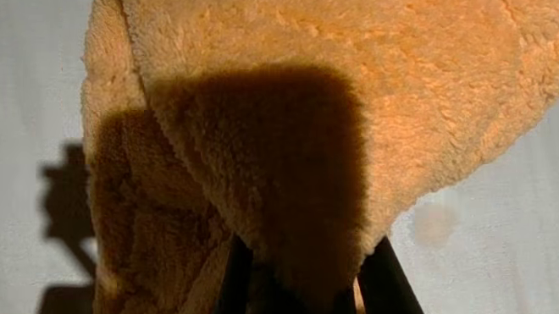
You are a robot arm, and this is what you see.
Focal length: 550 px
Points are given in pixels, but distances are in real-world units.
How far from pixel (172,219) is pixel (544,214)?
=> That's roughly 16.3 cm.
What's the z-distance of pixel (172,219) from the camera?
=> Around 13.7 cm.
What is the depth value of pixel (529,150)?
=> Roughly 22.9 cm from the viewpoint.
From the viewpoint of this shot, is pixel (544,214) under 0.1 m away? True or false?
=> False.
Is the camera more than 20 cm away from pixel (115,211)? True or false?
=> False.
